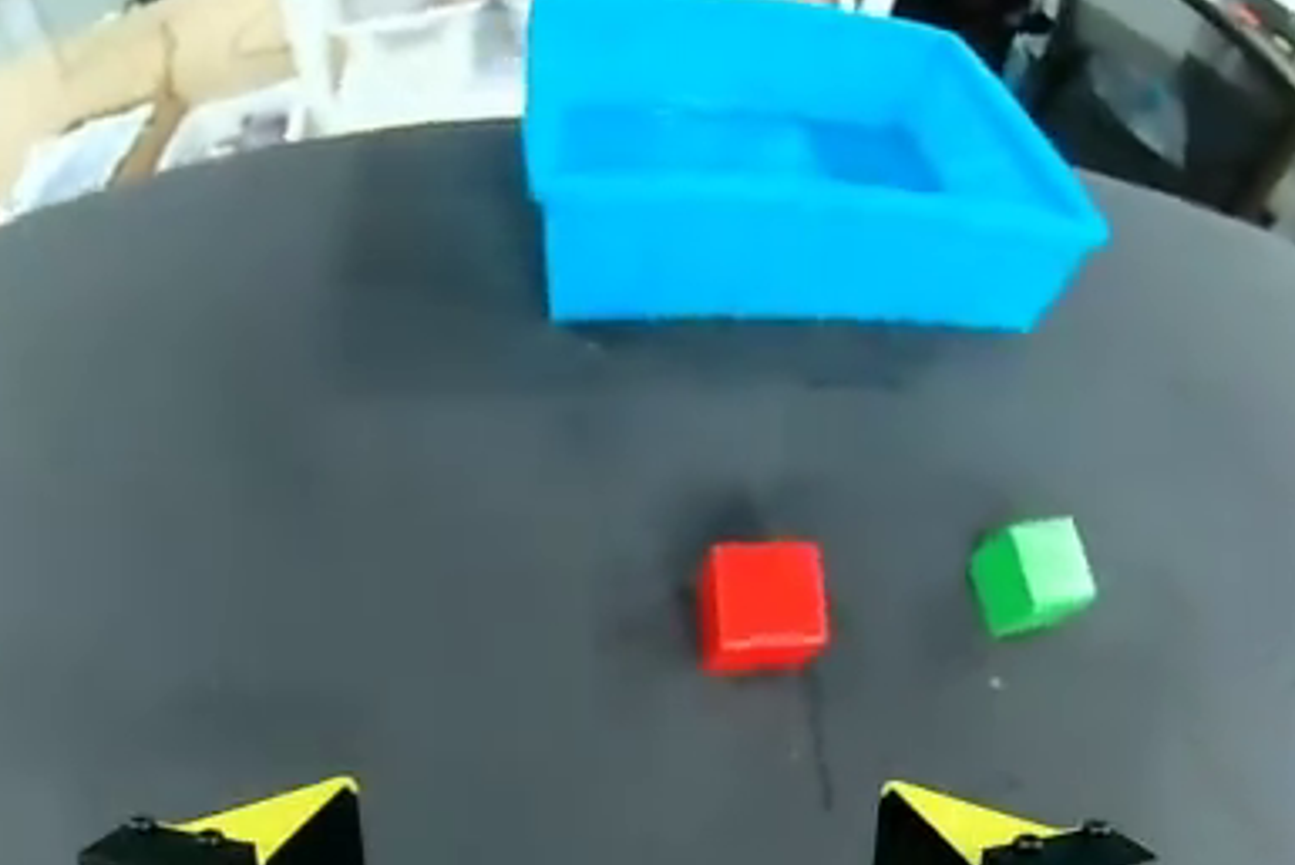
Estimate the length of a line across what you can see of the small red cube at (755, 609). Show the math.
Actual span ≈ 3.5 cm
Edges: (701, 609), (825, 609)
Span in the image = 825 - 701 = 124 px
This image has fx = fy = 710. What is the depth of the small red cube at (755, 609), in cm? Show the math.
Depth = focal length × actual span / span in the image = 710 × 3.5 / 124 = 20.0 cm
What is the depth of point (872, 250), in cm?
23.5
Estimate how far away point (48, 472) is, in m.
0.22
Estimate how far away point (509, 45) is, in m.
1.17
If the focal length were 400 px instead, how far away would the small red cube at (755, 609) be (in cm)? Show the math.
Depth = focal length × actual span / span in the image = 400 × 3.5 / 124 = 11.3 cm
